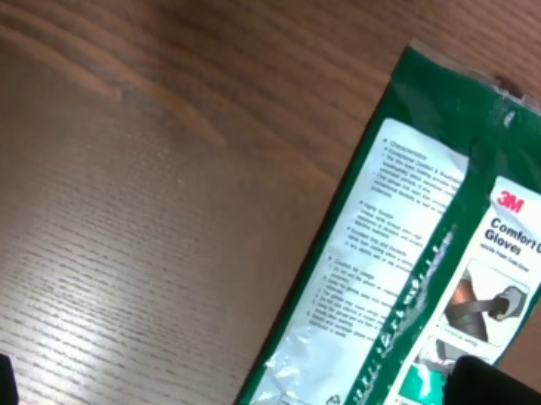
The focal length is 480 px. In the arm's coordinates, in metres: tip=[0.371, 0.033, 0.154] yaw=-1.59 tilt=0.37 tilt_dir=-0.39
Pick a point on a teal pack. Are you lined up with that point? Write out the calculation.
Teal pack: pixel (470, 186)
Going straight down, the gripper lands at: (183, 243)
Offset right in the image ≈ 0.151 m
Offset up in the image ≈ 0.030 m
Image right, in the arm's axes = (cos(yaw), sin(yaw)) = (cos(-1.59), sin(-1.59)) = (-0.019, -1.000)
Image up, in the arm's axes = (-sin(yaw), cos(yaw)) = (1.000, -0.019)
Move = offset right × image right + offset up × image up = 0.151 × (-0.019, -1.000) + 0.030 × (1.000, -0.019) = (0.027, -0.152) m
Target = tip + move = (0.371, 0.033) + (0.027, -0.152) = (0.398, -0.119) m
Distance to move = √(0.027² + (-0.152)²) = 0.154 m
Lined up (within 0.02 m)? 0.154 ≥ 0.02, so no
